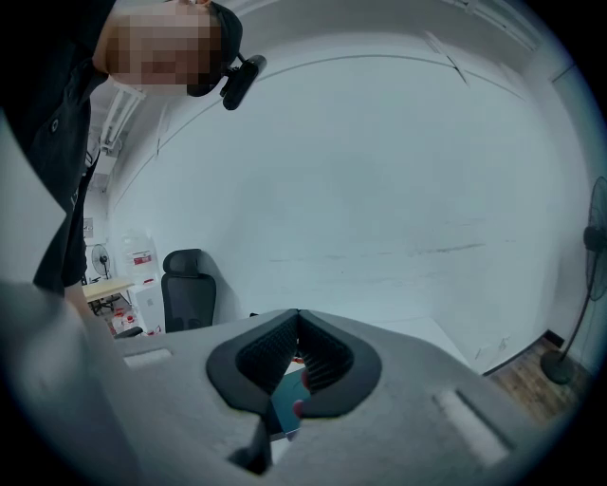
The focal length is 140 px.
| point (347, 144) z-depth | 510 mm |
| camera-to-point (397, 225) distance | 497 mm |
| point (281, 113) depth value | 566 mm |
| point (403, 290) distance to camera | 510 mm |
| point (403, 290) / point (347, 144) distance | 655 mm |
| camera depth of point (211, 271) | 786 mm |
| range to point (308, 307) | 628 mm |
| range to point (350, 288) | 571 mm |
